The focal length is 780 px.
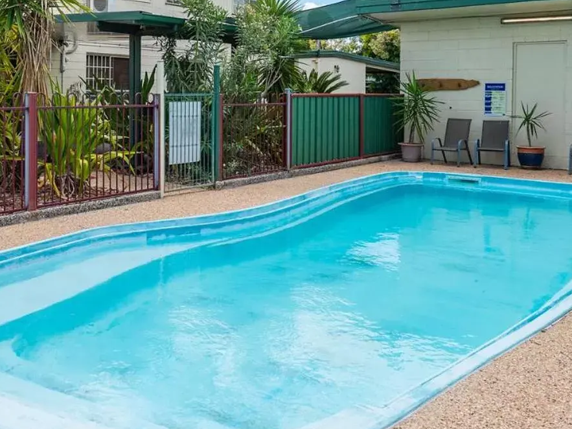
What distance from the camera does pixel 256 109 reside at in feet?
36.6

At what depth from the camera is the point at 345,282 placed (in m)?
6.64

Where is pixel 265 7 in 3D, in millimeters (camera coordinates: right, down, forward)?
(-307, -3061, 11527)

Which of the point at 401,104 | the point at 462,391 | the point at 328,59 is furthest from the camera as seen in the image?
the point at 328,59

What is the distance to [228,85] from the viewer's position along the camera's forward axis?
36.2ft

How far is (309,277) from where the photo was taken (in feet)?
22.2

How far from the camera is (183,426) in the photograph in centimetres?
383

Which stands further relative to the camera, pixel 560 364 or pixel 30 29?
pixel 30 29

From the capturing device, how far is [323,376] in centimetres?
453

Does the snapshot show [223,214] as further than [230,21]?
No

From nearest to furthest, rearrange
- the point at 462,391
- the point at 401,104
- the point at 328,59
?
the point at 462,391 → the point at 401,104 → the point at 328,59

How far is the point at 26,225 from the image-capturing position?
7.22 m

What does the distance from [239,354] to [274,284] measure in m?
1.63

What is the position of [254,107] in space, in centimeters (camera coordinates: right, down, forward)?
(-45, -152, 1107)

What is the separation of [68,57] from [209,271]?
10171mm

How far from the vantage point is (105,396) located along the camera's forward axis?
13.6 feet

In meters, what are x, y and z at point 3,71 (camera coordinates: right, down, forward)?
(-3.06, -1.55, 8.24)

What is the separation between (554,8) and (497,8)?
0.88 m

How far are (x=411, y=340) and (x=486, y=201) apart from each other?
596 cm

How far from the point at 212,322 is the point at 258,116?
6.08 m

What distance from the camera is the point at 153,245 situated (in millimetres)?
7270

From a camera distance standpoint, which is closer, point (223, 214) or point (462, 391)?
point (462, 391)

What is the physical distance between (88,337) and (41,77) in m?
4.24
